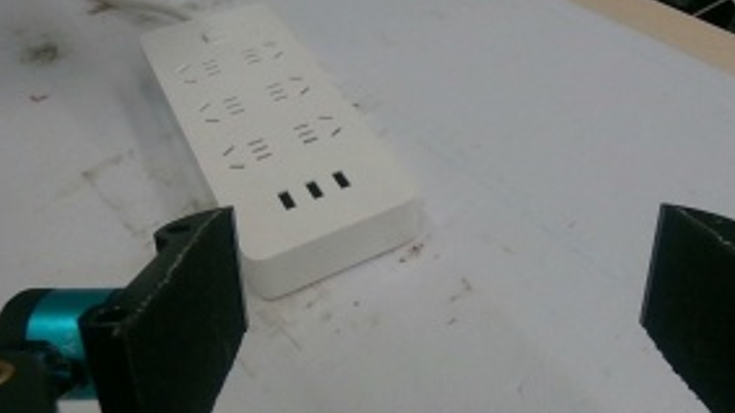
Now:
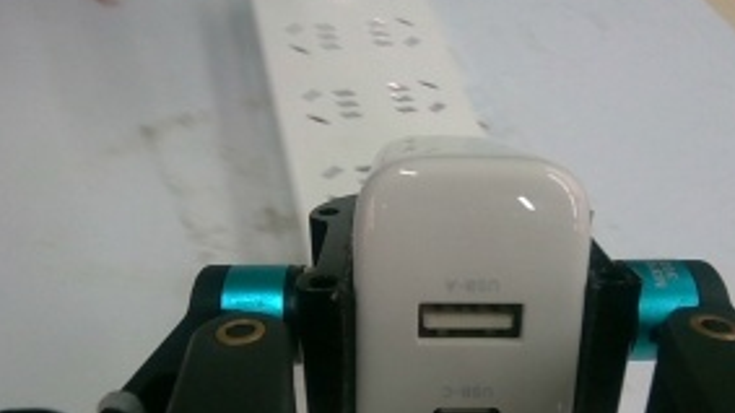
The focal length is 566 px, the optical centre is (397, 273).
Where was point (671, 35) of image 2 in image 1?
[499, 7]
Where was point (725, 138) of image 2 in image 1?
[557, 64]
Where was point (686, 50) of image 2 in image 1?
[514, 14]
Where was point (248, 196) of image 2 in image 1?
[174, 196]
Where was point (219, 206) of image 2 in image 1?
[153, 209]
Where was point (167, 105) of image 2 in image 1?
[100, 153]
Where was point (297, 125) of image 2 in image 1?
[196, 128]
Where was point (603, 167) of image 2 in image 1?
[460, 108]
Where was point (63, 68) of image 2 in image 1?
[14, 150]
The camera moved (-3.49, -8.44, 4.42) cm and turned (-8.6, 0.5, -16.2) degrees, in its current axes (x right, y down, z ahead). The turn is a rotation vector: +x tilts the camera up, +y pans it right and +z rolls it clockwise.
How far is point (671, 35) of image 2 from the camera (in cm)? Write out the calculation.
Match in image 1: (499, 7)
Lens distortion: small
Corrected for the turn = (499, 7) rotated by (8.6, -0.5, 16.2) degrees = (591, -60)
Disparity in y = -60 - 35 = -95 px
Pixels from centre = -60 - 273 = -333 px
Depth = (focal length · move down - pixels from centre · move ahead) / disparity = (566 · (-8.44) - (-333) · 4.42) / (-95) = (-4777.04 - (-1471.86)) / (-95) = -3305.18 / (-95) = 34.8 cm
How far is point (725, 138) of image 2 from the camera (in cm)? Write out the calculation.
Match in image 1: (557, 64)
Lens distortion: small
Corrected for the turn = (557, 64) rotated by (8.6, -0.5, 16.2) degrees = (629, 20)
Disparity in y = 20 - 138 = -118 px
Pixels from centre = 20 - 273 = -253 px
Depth = (focal length · move down - pixels from centre · move ahead) / disparity = (566 · (-8.44) - (-253) · 4.42) / (-118) = (-4777.04 - (-1118.26)) / (-118) = -3658.78 / (-118) = 31.0 cm
